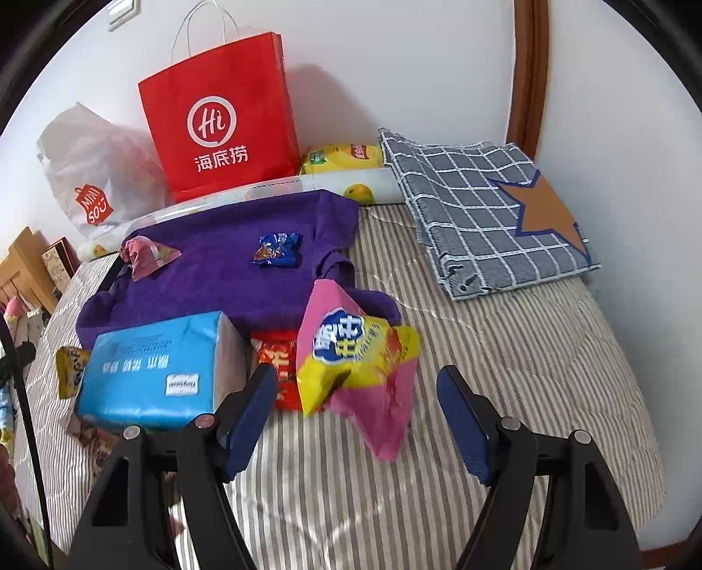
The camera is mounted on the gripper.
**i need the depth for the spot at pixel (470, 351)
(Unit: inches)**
Approx. 8.6 in

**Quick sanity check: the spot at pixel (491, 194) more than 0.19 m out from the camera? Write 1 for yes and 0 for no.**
1

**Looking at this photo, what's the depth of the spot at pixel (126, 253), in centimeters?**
Approx. 27.1 cm

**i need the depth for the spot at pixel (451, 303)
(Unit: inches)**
Approx. 10.0 in

